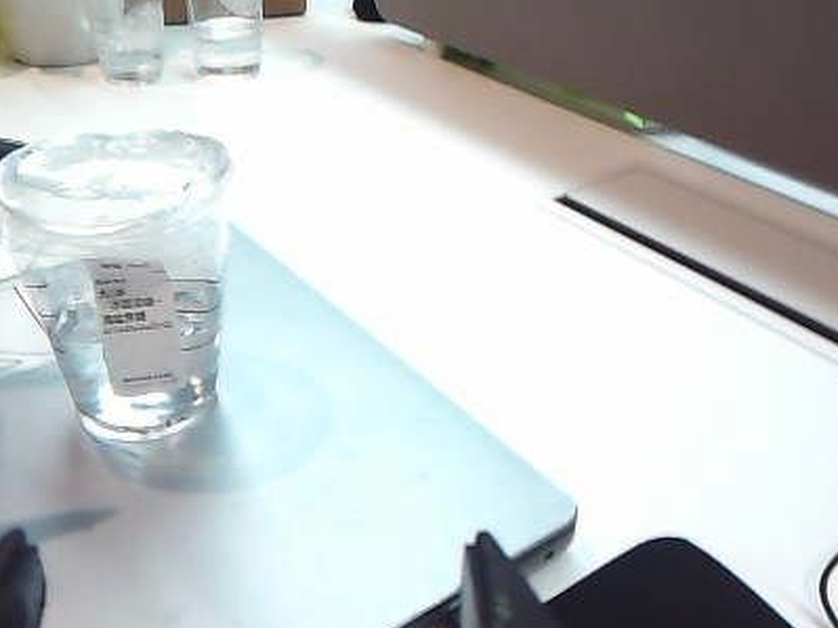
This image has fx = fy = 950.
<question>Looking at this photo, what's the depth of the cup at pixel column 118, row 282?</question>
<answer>approx. 37.9 cm</answer>
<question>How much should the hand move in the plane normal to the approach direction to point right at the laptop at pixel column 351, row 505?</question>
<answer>right: 0.8 cm and down: 23.0 cm</answer>
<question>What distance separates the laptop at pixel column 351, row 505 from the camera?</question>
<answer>approx. 39.0 cm</answer>
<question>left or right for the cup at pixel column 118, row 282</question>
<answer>left</answer>
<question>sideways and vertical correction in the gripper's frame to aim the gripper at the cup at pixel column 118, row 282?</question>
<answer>left: 8.6 cm and down: 14.6 cm</answer>
